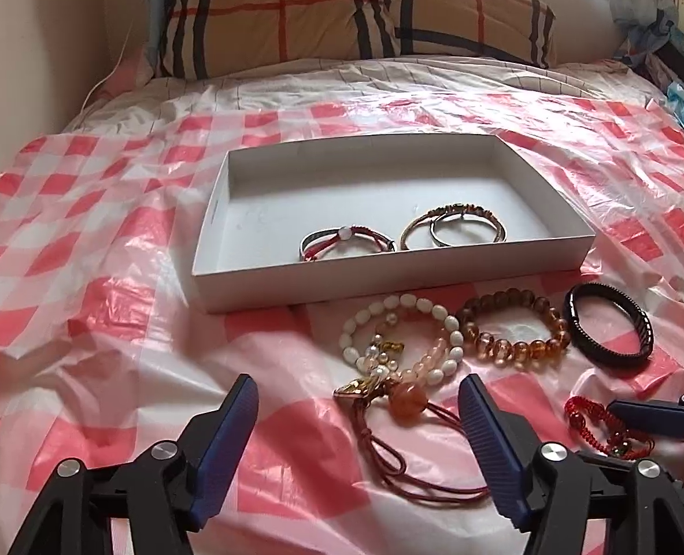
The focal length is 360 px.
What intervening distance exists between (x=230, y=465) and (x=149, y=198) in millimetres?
310

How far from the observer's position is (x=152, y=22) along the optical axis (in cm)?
66.1

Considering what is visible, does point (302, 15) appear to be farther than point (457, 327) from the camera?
Yes

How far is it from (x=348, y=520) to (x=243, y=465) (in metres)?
0.05

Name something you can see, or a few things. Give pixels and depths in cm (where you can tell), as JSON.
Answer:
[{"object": "amber bead bracelet", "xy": [514, 329]}, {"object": "white bead bracelet", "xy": [405, 334]}, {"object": "plaid pillow", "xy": [347, 10], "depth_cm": 73.2}, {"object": "orange bead", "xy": [408, 401], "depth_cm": 15.5}, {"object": "white shallow box", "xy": [220, 235], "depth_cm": 27.6}, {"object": "black bracelet", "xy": [609, 331]}]

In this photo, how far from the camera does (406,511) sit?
10.4 centimetres

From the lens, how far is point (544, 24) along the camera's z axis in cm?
80.2

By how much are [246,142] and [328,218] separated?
250 millimetres

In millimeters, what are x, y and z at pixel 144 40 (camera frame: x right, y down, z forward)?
(-533, -637, 685)

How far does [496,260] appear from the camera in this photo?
222 mm

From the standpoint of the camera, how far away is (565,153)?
35.4 cm

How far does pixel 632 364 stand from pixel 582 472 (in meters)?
0.16

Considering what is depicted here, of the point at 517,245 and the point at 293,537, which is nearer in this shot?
the point at 293,537

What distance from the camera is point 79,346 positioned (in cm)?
16.4

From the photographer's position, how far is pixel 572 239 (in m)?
0.22

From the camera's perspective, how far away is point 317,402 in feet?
0.50

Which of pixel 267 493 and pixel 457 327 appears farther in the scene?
pixel 457 327

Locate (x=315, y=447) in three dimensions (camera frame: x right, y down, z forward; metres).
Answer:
(-0.011, 0.069, 0.134)
